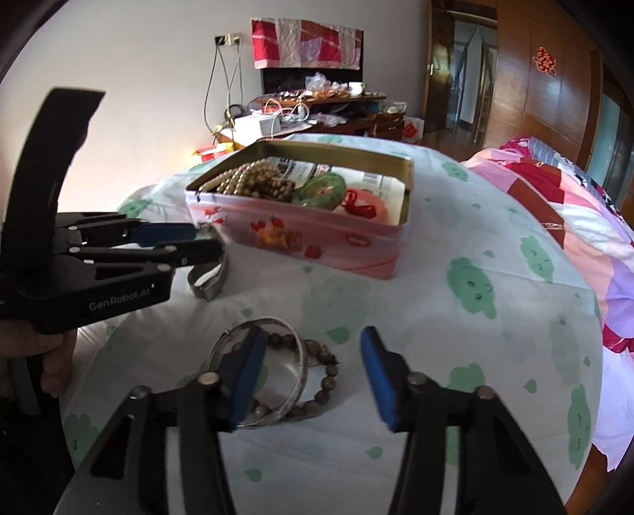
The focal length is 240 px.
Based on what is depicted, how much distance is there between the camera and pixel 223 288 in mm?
173

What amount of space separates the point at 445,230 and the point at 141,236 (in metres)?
0.265

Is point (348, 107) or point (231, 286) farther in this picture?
point (348, 107)

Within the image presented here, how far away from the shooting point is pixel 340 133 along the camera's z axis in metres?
1.362

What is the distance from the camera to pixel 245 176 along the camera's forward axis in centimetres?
21.7

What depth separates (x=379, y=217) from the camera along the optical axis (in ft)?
0.697

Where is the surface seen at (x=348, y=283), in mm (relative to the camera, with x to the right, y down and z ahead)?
(28, 10, 173)

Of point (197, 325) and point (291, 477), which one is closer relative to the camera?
point (291, 477)

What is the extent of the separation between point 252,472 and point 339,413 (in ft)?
0.186

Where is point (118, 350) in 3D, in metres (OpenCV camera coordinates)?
(-0.137, 0.057, 0.127)

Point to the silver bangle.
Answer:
[277,357]

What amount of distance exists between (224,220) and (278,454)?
17.6 cm

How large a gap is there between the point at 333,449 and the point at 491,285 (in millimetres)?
173

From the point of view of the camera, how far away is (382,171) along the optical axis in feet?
0.855

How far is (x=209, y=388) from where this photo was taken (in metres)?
0.068

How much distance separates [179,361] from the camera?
0.131 m

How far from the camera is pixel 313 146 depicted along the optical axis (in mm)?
268

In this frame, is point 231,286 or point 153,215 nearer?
point 231,286
